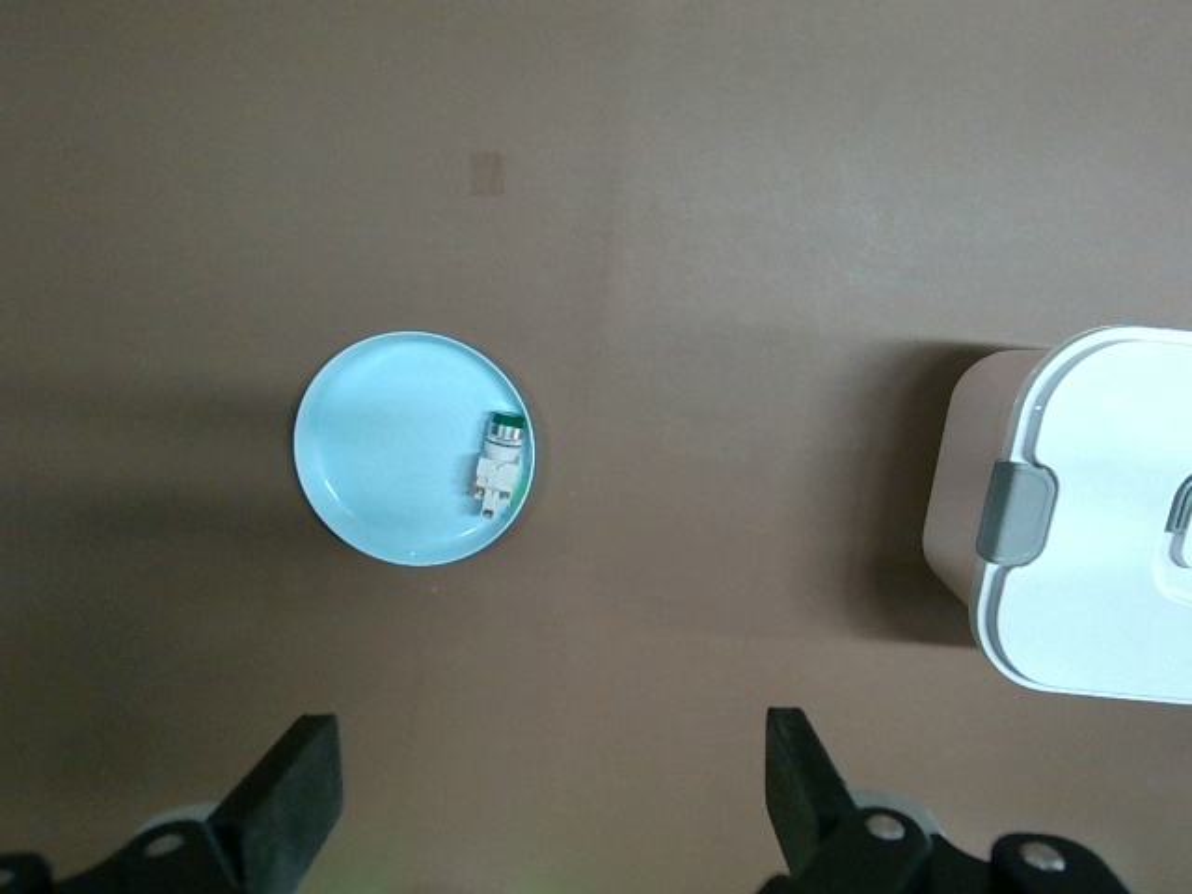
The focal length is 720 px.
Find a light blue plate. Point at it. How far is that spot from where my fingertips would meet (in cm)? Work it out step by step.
Where the fingertips would meet: pixel (557, 727), depth ~ 16.4 cm
Light blue plate: pixel (395, 414), depth ~ 56.5 cm
Ahead = object depth - fingertip depth = 56.5 - 16.4 = 40.1 cm
Right of the fingertips ~ -15.1 cm
Down from the fingertips ~ -9.4 cm
Distance = sqrt(ahead**2 + right**2 + down**2) = sqrt(40.1**2 + (-15.1)**2 + (-9.4)**2) = 43.9 cm
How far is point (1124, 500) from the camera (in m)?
0.44
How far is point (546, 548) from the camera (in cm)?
59.5
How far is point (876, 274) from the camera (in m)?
0.56
